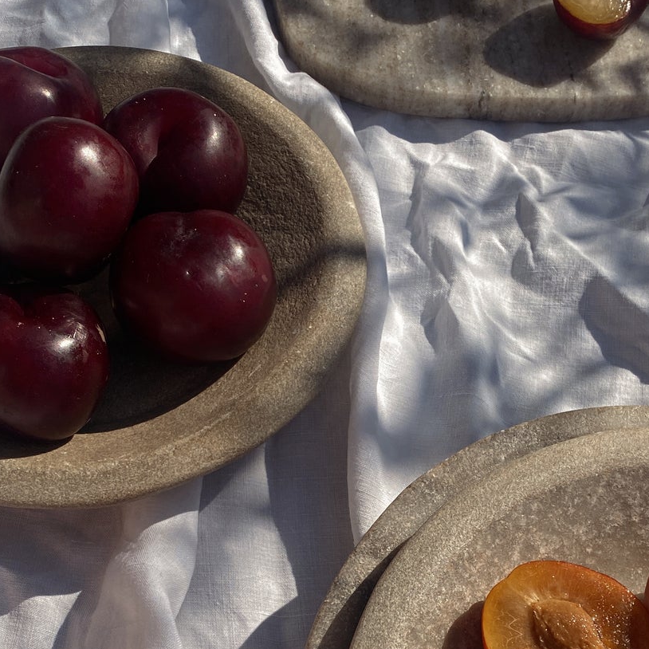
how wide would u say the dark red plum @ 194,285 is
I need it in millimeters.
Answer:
53 millimeters
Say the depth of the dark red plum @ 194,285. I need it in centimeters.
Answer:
45.7 centimeters
